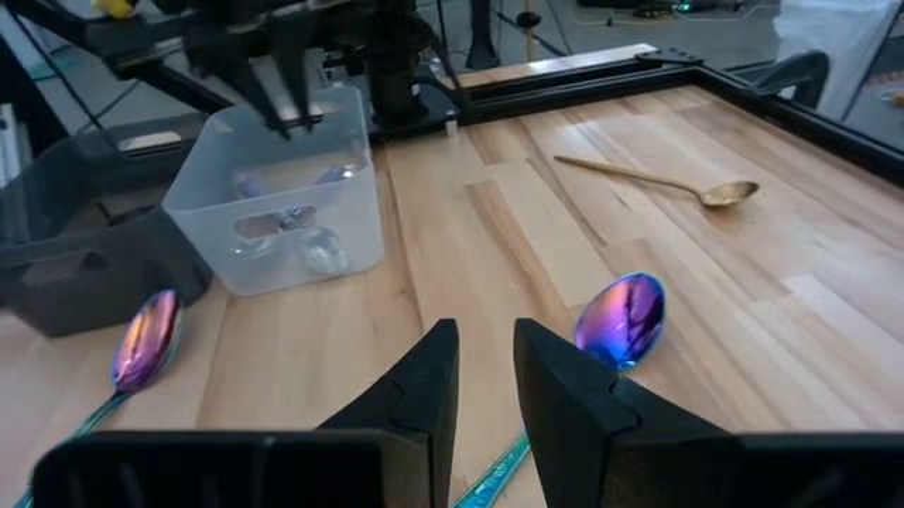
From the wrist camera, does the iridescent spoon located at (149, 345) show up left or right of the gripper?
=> The iridescent spoon located at (149, 345) is positioned to the gripper's left.
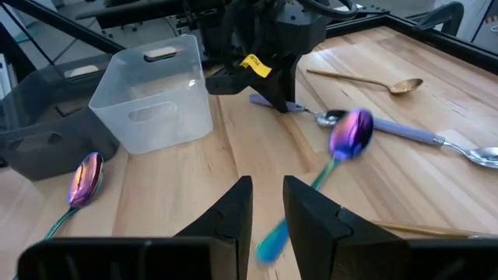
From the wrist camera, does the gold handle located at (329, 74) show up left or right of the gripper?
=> The gold handle located at (329, 74) is positioned to the gripper's right.
